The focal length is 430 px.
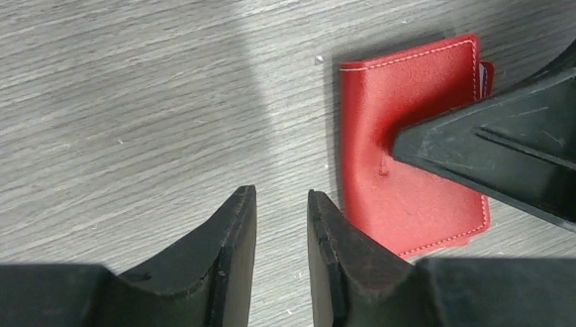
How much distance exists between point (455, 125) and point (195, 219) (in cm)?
12.8

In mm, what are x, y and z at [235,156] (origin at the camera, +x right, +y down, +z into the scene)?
(-25, -4, 202)

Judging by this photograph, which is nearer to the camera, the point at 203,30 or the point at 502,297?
the point at 502,297

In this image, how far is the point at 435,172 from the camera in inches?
7.69

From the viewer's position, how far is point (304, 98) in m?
0.201

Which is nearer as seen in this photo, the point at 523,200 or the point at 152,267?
the point at 152,267

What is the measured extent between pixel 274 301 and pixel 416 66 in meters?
0.142

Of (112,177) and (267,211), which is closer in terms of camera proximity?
(112,177)

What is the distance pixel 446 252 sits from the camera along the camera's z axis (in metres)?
0.252

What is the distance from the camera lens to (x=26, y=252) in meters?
0.193

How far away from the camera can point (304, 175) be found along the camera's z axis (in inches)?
8.42

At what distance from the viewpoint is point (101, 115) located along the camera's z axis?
181 millimetres

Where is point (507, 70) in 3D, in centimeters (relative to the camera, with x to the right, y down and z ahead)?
(11.6, -4.9, 22.3)

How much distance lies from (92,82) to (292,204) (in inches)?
4.25

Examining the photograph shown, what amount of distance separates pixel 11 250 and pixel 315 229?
15.7 centimetres

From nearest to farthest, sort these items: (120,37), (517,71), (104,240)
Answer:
(120,37) → (104,240) → (517,71)

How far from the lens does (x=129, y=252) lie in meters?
0.205

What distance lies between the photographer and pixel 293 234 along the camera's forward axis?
22.3cm

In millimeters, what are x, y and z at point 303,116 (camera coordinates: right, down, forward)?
(7, -23, 204)

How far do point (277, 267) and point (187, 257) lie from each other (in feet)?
0.481

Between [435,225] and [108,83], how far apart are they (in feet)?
0.578

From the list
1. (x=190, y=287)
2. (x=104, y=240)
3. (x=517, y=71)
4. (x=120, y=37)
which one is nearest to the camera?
(x=190, y=287)

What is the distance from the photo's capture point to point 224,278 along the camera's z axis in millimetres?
75
